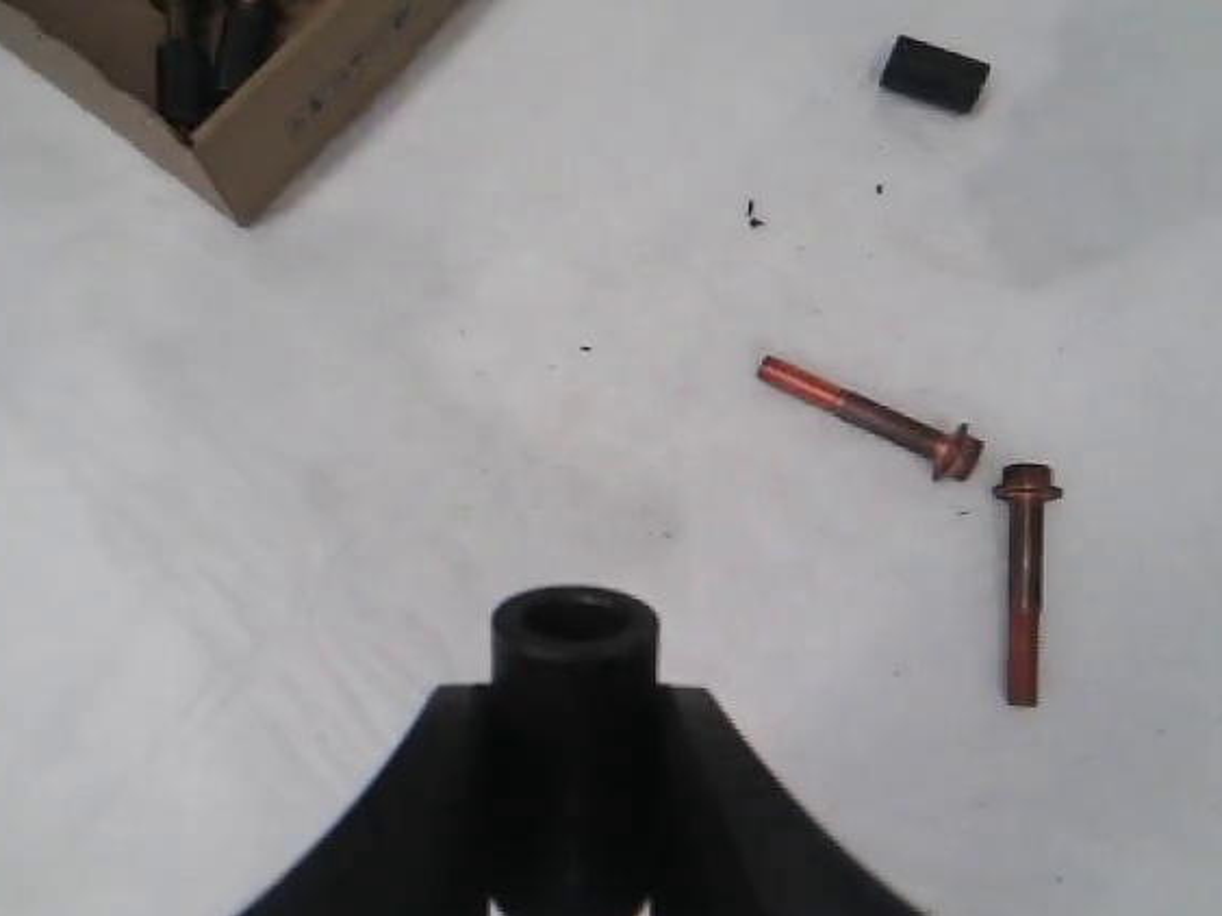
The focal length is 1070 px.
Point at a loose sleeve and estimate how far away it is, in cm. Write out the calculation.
Pixel: (932, 72)
Opposite edges: (885, 59), (981, 93)
Apparent size = sqrt((981 - 885)**2 + (93 - 59)**2) = 102 px
Actual size ~ 3.4 cm
Distance from the camera = focal length * actual size / apparent size = 1070 * 3.4 / 102 = 35.7 cm
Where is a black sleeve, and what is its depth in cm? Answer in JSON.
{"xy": [578, 815], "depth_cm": 10.6}
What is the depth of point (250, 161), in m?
0.35
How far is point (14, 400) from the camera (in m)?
0.35
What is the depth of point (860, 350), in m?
0.36
